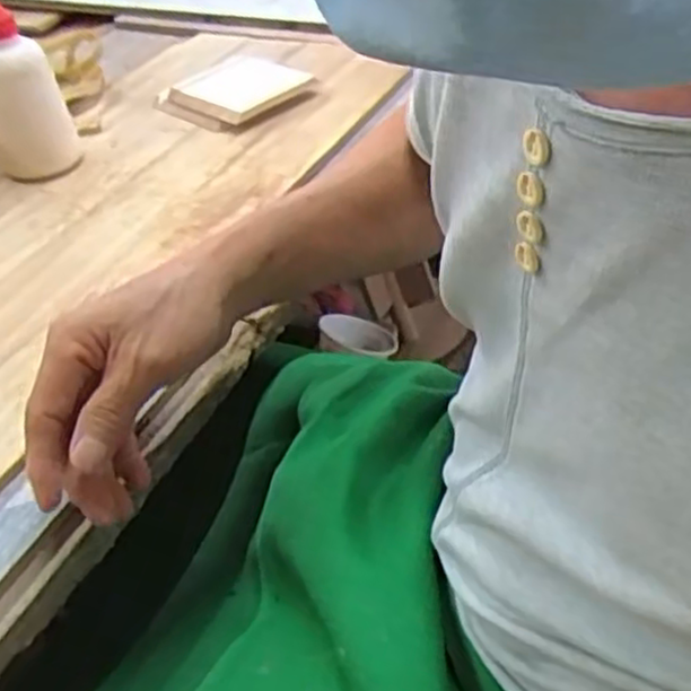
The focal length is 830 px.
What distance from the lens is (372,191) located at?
1.543 feet

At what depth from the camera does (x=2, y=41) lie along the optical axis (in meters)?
0.627

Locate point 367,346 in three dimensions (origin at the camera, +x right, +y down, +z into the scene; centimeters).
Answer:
(3.5, 0.2, 129.0)

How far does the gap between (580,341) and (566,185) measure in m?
0.042

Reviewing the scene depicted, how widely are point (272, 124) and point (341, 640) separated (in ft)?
1.622

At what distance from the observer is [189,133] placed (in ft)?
2.389

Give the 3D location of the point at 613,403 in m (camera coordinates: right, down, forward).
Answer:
(0.070, 0.015, 0.214)

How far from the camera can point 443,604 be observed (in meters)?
0.362

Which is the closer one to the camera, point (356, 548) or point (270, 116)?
point (356, 548)

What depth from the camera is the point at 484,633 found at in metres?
0.328

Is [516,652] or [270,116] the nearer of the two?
[516,652]

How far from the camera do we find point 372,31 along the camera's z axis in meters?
0.102

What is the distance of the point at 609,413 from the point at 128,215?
48.2cm

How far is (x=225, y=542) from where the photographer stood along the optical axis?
0.528 m

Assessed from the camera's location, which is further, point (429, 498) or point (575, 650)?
point (429, 498)

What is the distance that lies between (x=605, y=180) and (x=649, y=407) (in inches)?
2.22

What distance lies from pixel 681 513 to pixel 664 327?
0.164ft

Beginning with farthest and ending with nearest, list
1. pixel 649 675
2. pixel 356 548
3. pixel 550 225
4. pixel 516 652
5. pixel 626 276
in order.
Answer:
pixel 356 548
pixel 516 652
pixel 649 675
pixel 550 225
pixel 626 276

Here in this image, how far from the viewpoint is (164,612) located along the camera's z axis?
502 millimetres

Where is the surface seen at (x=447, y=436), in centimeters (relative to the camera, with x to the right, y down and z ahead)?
(5.6, 5.0, 45.3)

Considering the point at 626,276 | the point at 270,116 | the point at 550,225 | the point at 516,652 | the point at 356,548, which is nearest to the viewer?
the point at 626,276

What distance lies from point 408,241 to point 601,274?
290mm

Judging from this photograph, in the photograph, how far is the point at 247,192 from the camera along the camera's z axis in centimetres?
64.5
